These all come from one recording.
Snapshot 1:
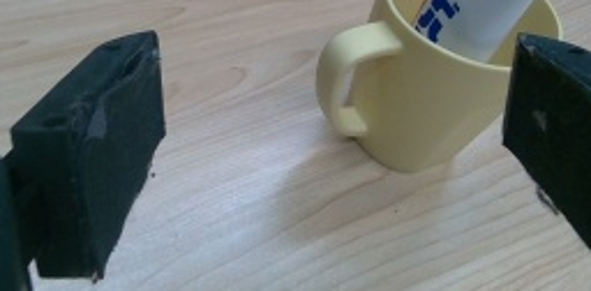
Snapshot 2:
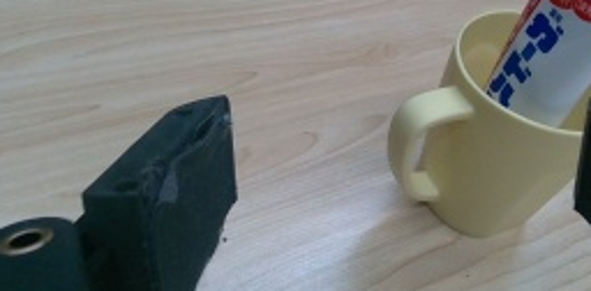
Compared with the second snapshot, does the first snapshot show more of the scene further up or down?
Down.
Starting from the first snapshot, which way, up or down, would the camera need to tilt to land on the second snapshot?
Up.
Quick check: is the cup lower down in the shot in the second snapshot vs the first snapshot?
Yes.
